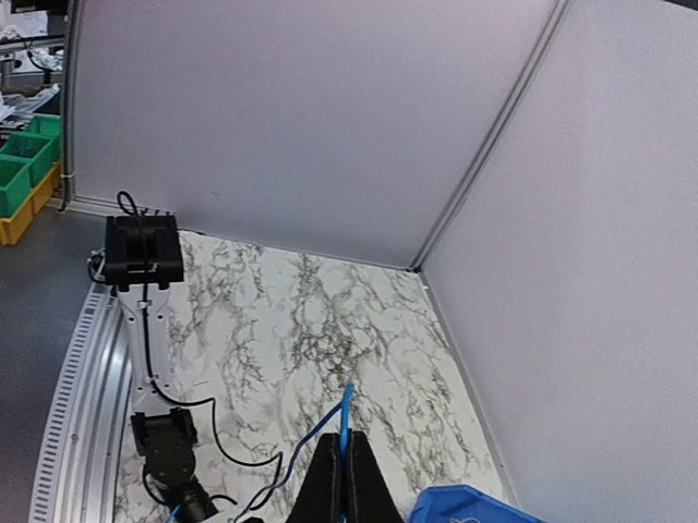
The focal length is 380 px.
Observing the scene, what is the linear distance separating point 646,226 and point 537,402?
1.303 feet

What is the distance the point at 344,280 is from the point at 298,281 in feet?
0.423

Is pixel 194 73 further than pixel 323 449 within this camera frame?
Yes

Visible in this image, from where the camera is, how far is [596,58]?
0.598 meters

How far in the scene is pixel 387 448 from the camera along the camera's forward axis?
0.627 meters

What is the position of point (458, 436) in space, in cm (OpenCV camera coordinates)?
(24.7, 37.0, 69.8)

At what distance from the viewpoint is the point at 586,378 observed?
0.555 meters

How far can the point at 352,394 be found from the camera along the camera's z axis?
699mm

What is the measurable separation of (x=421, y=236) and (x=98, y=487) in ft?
3.316

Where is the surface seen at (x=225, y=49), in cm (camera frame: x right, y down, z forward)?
(-24.0, -43.8, 68.1)

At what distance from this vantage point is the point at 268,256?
926 mm

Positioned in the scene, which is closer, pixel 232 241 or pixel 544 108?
pixel 544 108

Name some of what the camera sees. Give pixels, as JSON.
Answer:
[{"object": "blue strand", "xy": [345, 412]}]

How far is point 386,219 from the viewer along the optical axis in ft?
3.436

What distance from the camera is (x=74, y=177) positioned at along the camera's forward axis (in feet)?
2.554

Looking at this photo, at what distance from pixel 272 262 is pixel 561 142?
0.729 m

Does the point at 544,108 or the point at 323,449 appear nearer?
the point at 323,449

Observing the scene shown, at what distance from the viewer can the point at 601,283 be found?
566 millimetres
